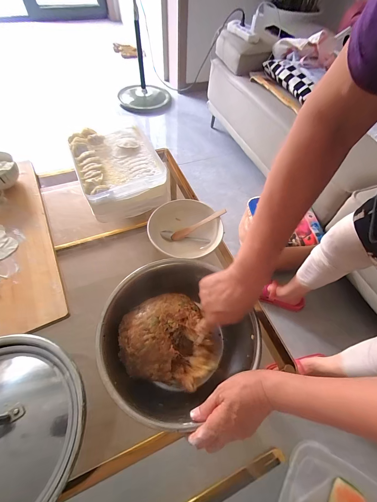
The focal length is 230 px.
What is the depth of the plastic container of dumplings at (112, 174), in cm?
67.2
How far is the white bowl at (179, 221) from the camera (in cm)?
58.9
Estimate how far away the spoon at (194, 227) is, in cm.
58.3
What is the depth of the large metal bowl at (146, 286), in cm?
43.2
